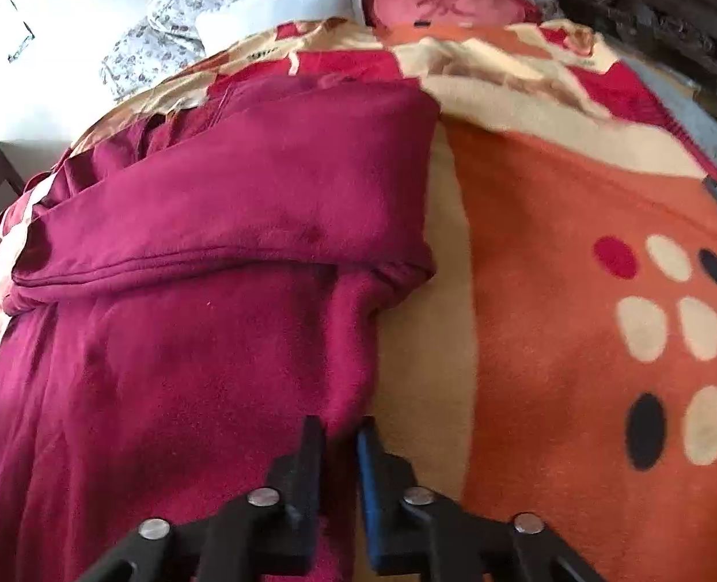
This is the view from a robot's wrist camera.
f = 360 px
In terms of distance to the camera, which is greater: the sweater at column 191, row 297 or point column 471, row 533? the sweater at column 191, row 297
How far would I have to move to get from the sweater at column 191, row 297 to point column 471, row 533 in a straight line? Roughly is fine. 17 cm
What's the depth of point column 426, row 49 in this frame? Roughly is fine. 36 cm
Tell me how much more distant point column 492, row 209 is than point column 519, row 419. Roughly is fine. 7 cm
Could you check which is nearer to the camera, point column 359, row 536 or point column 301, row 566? point column 301, row 566
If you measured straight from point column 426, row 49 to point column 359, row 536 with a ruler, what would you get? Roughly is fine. 47 cm
